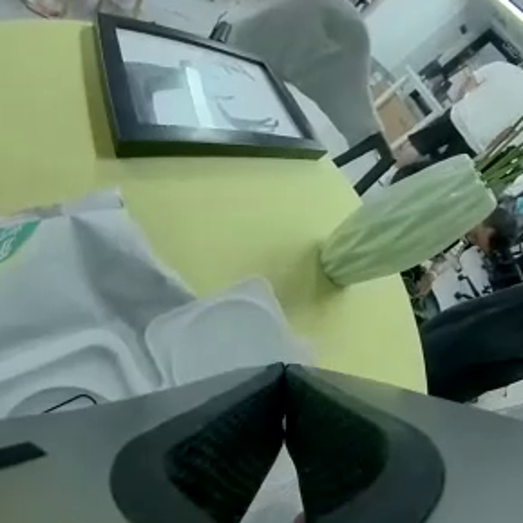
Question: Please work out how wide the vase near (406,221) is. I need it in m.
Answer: 0.055 metres

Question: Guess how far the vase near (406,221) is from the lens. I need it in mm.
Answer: 157 millimetres

